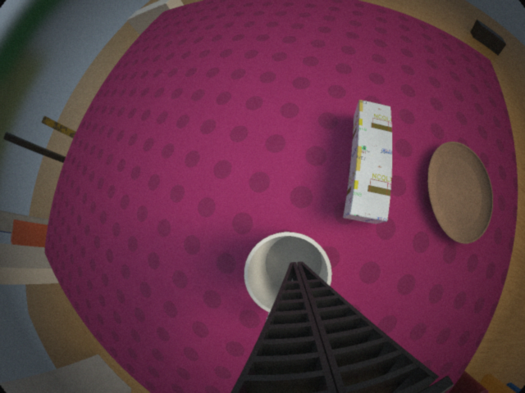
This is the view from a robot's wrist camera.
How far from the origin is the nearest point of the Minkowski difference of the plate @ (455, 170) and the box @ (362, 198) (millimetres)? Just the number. 66
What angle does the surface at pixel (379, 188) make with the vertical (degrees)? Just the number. 90
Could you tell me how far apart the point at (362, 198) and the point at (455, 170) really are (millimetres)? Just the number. 182
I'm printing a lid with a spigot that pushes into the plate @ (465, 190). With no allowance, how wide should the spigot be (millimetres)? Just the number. 141
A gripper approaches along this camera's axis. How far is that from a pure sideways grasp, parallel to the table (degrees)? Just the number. 73
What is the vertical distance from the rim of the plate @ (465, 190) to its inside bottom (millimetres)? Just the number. 11
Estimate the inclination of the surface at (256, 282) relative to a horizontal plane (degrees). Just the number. 90
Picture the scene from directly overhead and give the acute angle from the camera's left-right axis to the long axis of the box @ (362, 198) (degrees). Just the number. 77
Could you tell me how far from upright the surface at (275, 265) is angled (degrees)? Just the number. 90
